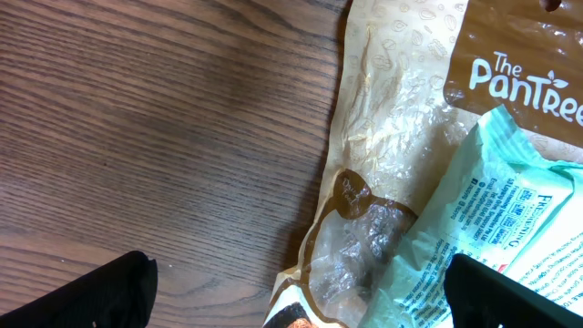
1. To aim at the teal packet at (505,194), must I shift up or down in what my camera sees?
up
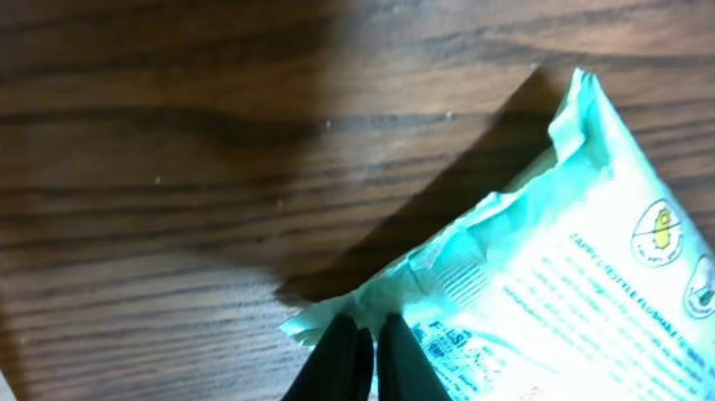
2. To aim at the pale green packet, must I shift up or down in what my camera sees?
up
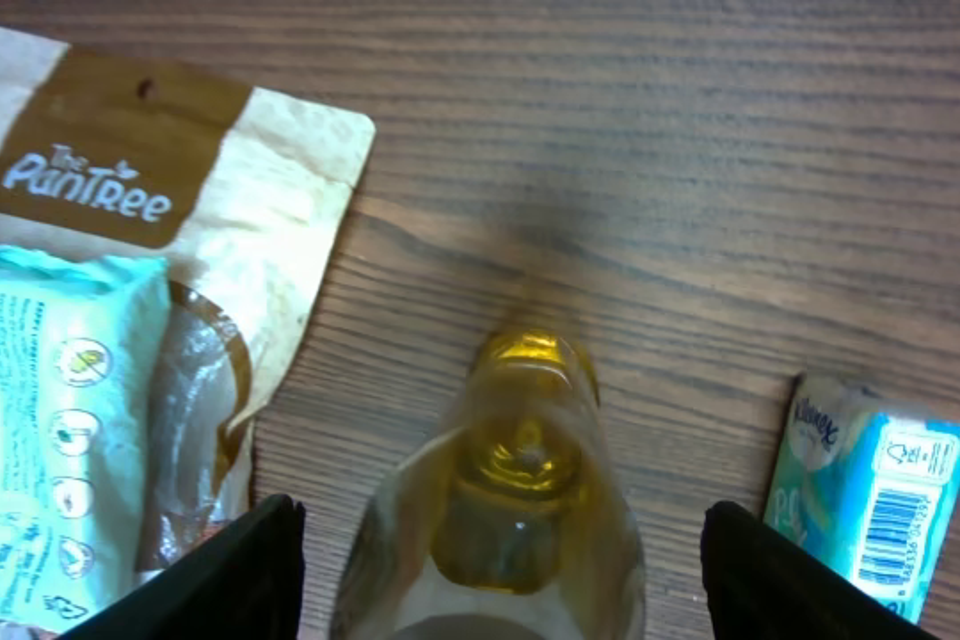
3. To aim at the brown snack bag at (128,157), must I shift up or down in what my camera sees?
up
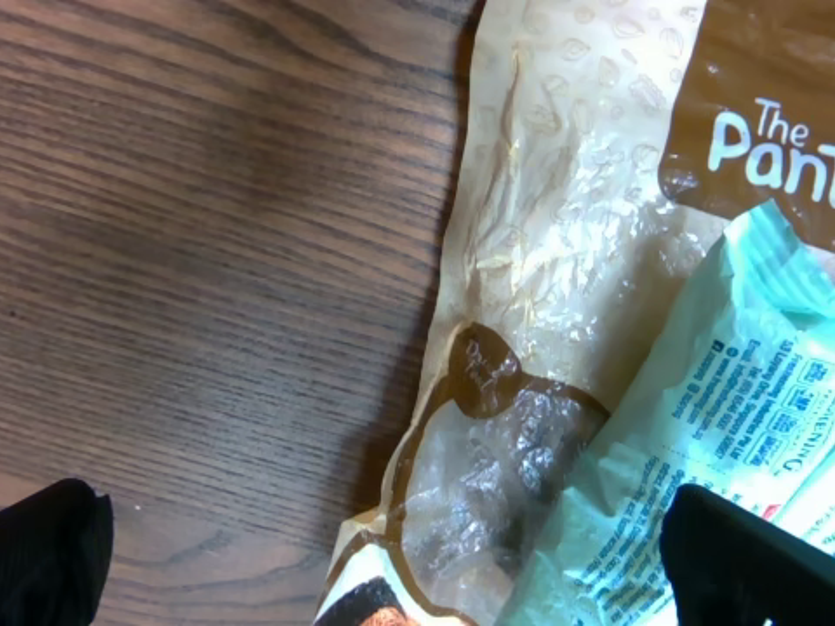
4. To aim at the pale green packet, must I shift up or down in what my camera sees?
up
